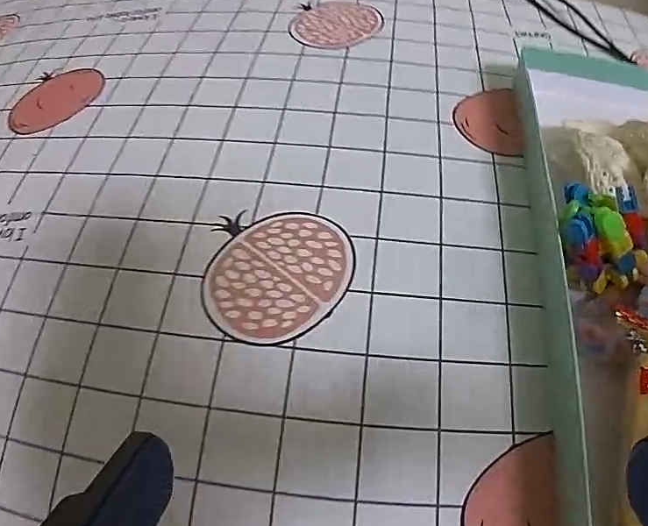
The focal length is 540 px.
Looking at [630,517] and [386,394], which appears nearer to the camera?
[630,517]

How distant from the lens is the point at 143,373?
0.206 m

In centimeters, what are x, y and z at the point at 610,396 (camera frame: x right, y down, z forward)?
(11.5, 5.4, 19.1)

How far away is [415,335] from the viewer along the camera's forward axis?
214 mm

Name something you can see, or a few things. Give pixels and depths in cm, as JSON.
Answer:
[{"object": "tablecloth", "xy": [135, 207], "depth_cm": 25.8}]

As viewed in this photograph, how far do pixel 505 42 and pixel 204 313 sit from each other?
281 millimetres

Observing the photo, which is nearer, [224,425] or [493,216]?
[224,425]

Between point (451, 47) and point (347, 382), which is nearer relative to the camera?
point (347, 382)

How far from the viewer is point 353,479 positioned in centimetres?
18.1

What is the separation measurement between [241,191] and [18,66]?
24.4cm

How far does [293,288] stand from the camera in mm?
229

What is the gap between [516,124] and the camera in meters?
0.292

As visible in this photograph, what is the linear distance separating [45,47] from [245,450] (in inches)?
13.75

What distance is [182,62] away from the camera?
33.1cm

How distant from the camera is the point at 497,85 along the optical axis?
0.314 m

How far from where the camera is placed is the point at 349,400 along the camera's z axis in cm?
19.9

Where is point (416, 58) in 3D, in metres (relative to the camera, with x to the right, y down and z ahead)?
(0.058, -0.134, 0.330)

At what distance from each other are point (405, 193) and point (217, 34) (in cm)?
19.5
